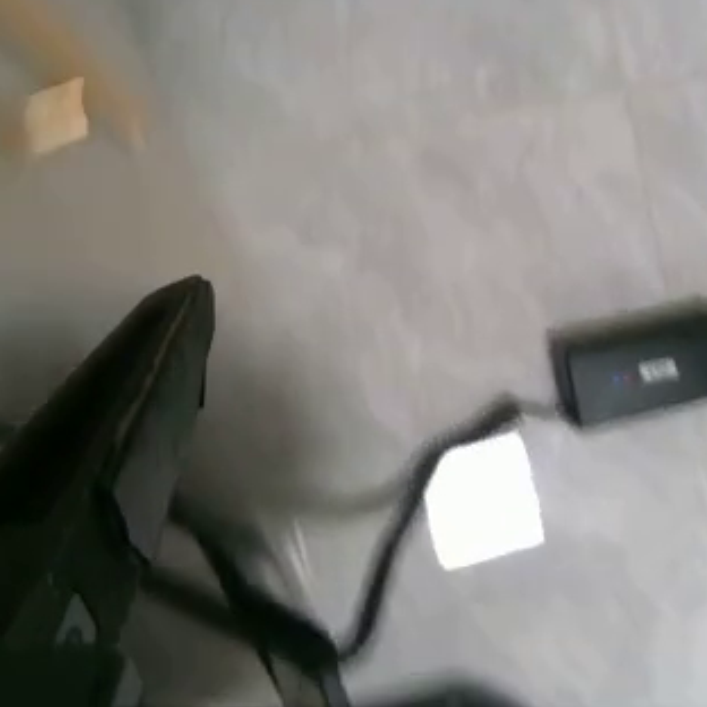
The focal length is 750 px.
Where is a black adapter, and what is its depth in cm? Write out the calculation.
Position in the image: (651, 359)
Endpoints: (638, 313), (659, 408)
Size in pixels = √((659 − 638)² + (408 − 313)²) = 97 px
Physical size ≈ 10.8 cm
Distance = focal length × physical size / size in pixels = 750 × 10.8 / 97 = 83.5 cm
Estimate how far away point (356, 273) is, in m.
0.783
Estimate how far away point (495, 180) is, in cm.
81.0
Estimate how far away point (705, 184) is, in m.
0.847
